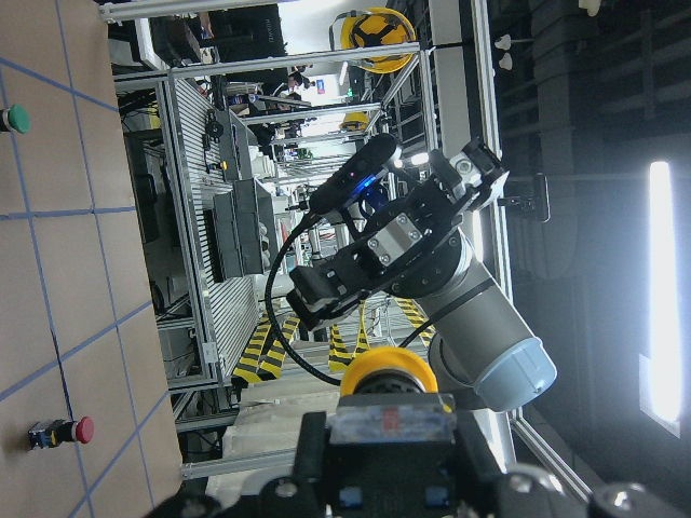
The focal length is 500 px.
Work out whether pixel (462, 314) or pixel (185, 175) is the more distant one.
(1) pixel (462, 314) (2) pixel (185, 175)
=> (2)
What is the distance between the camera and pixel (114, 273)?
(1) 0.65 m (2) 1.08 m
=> (2)
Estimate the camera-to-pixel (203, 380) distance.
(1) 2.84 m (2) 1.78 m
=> (2)
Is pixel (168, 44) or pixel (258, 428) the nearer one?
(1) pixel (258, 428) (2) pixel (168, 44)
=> (2)
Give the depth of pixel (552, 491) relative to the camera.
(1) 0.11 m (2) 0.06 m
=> (1)
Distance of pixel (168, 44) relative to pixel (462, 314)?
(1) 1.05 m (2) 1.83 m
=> (2)
